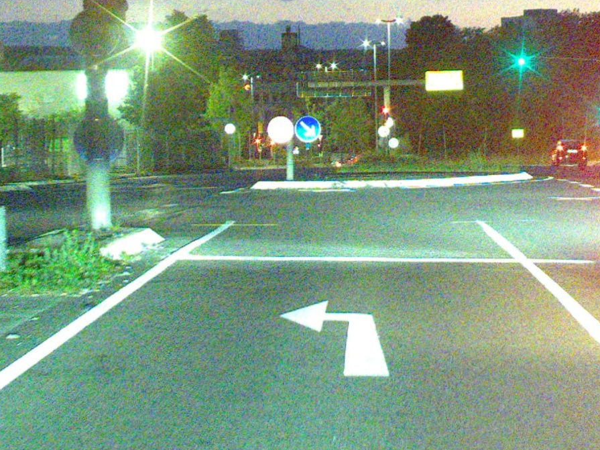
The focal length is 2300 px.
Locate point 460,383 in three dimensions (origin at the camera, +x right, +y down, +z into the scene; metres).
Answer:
(0.92, 0.90, 13.16)

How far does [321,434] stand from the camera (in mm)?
10942

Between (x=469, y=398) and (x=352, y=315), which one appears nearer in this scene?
(x=469, y=398)

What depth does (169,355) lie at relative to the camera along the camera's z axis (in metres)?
14.5

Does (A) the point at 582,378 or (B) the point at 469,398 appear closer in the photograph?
(B) the point at 469,398

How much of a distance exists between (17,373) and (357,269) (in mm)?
9523

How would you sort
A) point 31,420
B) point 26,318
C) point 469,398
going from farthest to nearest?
point 26,318 → point 469,398 → point 31,420

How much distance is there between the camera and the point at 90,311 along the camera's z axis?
17669mm

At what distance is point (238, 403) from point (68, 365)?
211 cm

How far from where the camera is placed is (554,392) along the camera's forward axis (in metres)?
12.7

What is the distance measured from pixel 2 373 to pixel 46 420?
221 cm

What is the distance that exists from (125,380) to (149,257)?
10.3 m

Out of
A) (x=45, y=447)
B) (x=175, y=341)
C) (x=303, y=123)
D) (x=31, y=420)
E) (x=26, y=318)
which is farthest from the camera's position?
(x=303, y=123)

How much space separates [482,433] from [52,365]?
372 cm

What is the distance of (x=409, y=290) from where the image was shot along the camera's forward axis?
1981 cm

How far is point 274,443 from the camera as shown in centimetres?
1065

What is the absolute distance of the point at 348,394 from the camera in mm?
12515

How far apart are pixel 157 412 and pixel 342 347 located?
331cm

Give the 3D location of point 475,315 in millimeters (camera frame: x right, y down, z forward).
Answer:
(1327, 682, 17359)

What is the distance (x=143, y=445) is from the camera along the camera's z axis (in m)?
10.6

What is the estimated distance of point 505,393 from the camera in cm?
1263

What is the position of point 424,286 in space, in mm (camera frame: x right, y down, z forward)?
(1101, 537, 20234)

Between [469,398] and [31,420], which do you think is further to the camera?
[469,398]
